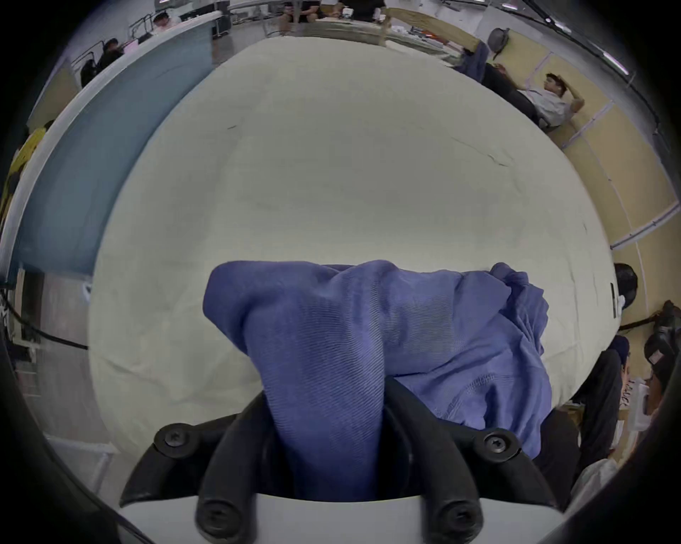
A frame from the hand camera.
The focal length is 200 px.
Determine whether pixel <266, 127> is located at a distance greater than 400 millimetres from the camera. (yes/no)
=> No
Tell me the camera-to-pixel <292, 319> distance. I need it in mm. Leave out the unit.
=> 62
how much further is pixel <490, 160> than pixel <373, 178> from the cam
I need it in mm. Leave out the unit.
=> 60
